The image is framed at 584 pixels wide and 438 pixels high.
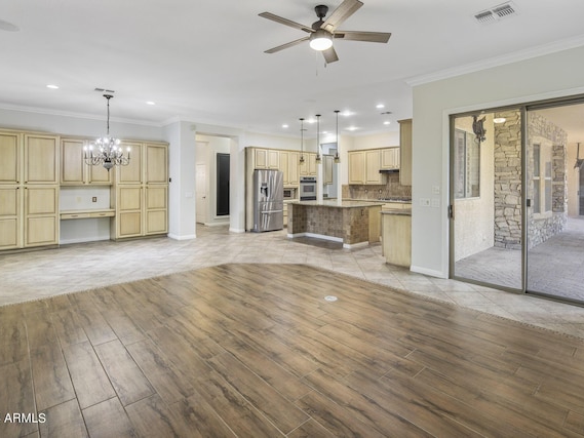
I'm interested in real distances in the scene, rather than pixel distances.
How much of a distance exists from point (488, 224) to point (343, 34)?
15.8ft

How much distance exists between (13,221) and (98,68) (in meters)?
3.80

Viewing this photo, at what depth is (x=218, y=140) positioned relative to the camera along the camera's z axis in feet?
35.0

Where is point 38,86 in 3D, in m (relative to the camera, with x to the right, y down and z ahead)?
(-3.95, -2.07, 5.31)

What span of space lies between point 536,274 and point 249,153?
270 inches

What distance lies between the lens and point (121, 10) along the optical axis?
3.02m

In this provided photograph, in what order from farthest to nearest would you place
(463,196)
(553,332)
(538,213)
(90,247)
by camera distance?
(90,247), (463,196), (538,213), (553,332)

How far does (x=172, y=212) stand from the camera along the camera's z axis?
26.8 feet

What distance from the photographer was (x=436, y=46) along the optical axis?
367 cm

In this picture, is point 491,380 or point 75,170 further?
point 75,170

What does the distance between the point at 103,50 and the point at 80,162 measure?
4.01 m

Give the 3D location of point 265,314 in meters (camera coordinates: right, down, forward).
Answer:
(-0.27, 0.97, 3.42)

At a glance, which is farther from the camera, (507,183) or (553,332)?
(507,183)

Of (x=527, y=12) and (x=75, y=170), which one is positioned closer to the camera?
(x=527, y=12)

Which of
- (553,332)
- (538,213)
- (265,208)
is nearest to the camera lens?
(553,332)

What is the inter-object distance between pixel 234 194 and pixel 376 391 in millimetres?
7585

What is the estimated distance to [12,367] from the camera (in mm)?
2424

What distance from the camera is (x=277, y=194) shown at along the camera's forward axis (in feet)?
30.6

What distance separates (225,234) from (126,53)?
17.8 ft

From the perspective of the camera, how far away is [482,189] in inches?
232

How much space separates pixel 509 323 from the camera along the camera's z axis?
309cm

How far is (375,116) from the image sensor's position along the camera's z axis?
753 centimetres

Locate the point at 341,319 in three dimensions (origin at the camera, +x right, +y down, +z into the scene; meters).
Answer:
(0.48, 0.99, 3.26)
